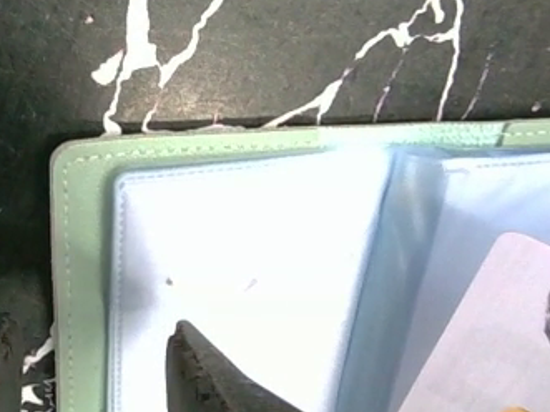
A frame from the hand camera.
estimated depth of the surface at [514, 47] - 6.8 inches
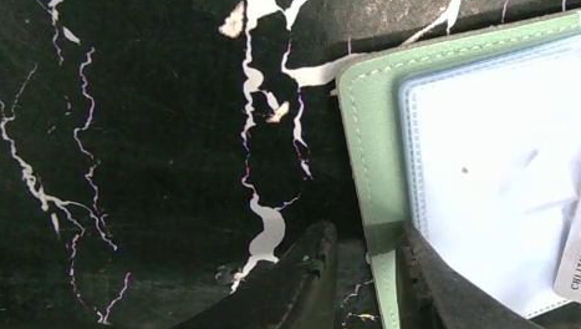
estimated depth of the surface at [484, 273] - 6.1 inches
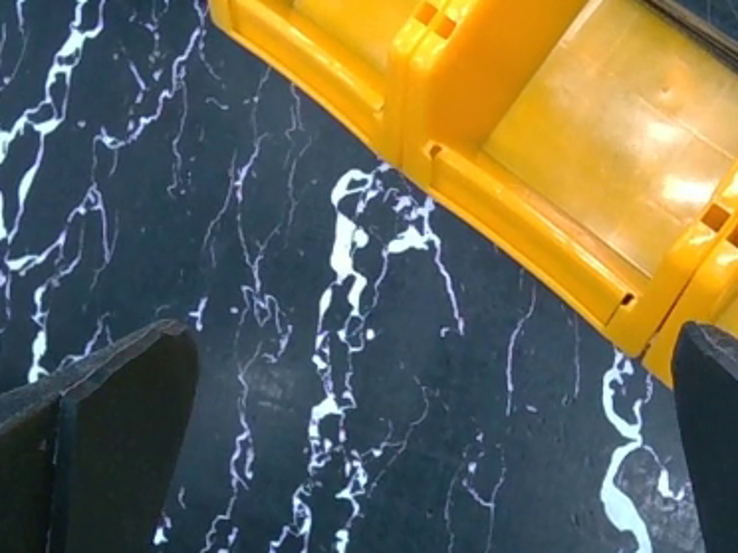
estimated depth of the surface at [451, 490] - 14.5 inches
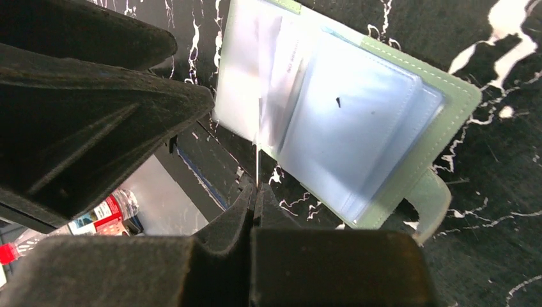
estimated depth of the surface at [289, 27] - 6.3 inches
